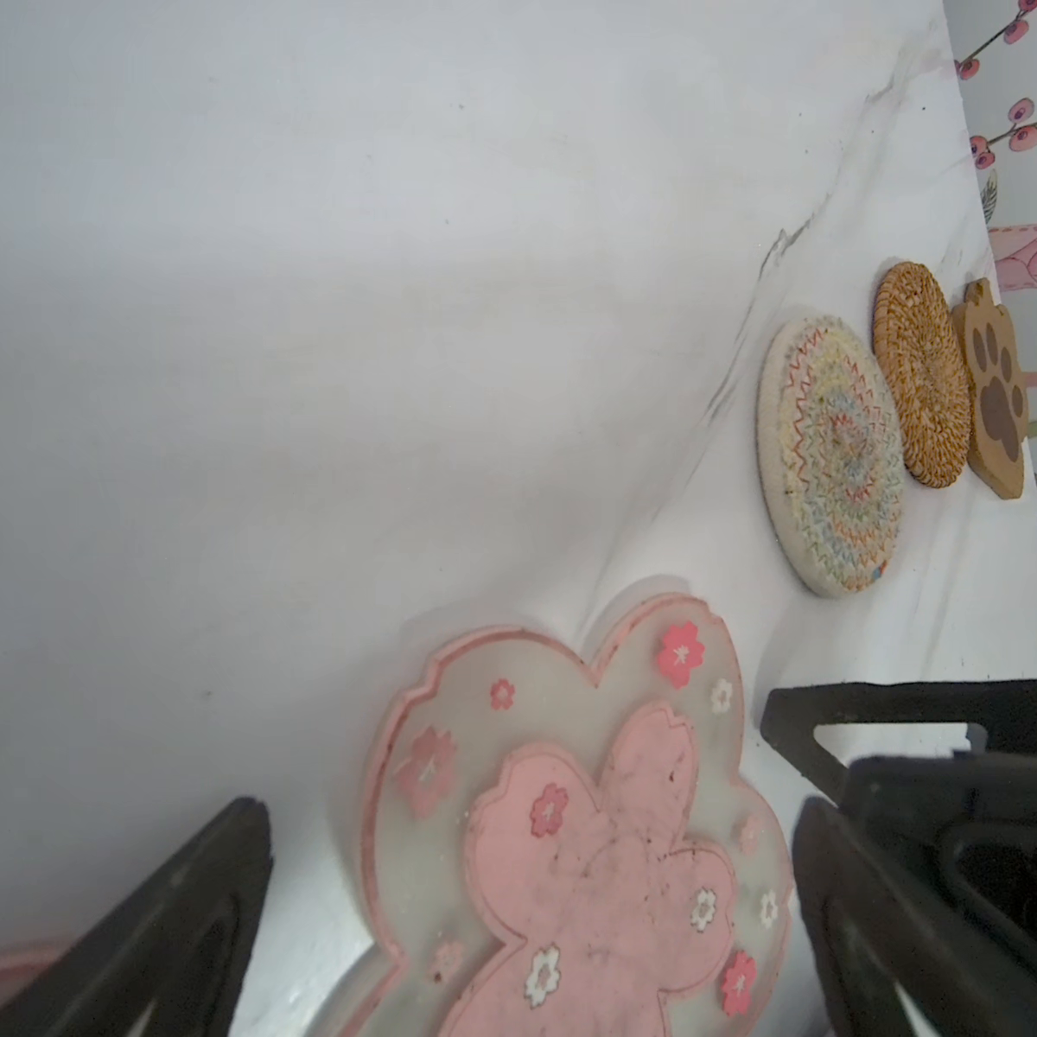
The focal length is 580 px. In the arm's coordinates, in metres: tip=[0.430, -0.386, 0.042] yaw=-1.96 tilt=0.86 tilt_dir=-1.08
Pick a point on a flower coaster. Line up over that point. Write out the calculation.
Flower coaster: at (595, 853)
Where the gripper would land: (438, 795)
Offset right in the picture ≈ 0.044 m
Offset up in the picture ≈ -0.021 m
Picture right, in the arm's axes = (cos(yaw), sin(yaw)) = (cos(-1.96), sin(-1.96)) = (-0.379, -0.925)
Picture up, in the arm's axes = (-sin(yaw), cos(yaw)) = (0.925, -0.379)
Move = offset right * picture right + offset up * picture up = 0.044 * (-0.379, -0.925) + (-0.021) * (0.925, -0.379) = (-0.036, -0.033) m
New position = tip + move = (0.430, -0.386) + (-0.036, -0.033) = (0.394, -0.419) m
Distance to move = sqrt((-0.036)^2 + (-0.033)^2) = 0.049 m
Lined up before moving (within 0.02 m)? 0.049 >= 0.02, so no
